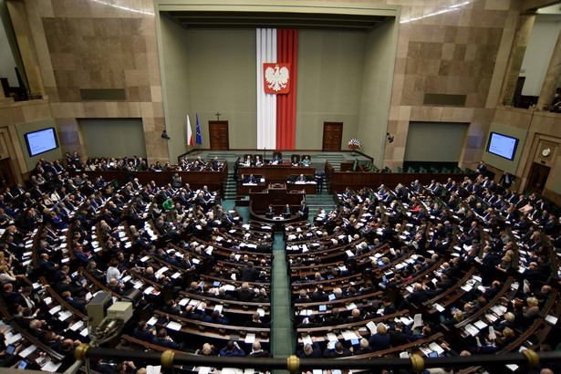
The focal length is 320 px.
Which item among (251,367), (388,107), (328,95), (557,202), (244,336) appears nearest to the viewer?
(251,367)

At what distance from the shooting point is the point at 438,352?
19.1 feet

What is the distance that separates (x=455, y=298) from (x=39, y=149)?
1925cm

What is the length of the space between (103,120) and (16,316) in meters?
15.0

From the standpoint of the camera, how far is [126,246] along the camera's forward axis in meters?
9.69

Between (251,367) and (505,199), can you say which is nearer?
(251,367)

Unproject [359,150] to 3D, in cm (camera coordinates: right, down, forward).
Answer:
(546, -248, 2172)

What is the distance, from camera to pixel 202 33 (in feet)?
66.4

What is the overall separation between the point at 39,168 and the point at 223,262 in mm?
12424

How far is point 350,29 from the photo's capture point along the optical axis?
2022 centimetres

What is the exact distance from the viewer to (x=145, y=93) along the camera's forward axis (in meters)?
17.7

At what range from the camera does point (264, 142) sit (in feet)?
72.6

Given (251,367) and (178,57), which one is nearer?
(251,367)

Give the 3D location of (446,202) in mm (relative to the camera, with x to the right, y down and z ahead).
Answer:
(7519, 682, 14305)

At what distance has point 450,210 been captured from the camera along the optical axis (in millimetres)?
12414

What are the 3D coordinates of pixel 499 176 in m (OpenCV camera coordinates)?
(11.94, -0.57, 17.22)

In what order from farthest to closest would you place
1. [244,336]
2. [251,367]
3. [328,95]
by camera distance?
1. [328,95]
2. [244,336]
3. [251,367]

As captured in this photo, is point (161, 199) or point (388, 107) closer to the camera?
point (161, 199)

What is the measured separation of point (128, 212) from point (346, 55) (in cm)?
1653

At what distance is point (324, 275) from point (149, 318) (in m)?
4.49

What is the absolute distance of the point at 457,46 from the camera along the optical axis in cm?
1700

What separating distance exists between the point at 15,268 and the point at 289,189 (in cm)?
1093

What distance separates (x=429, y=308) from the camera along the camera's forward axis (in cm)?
694
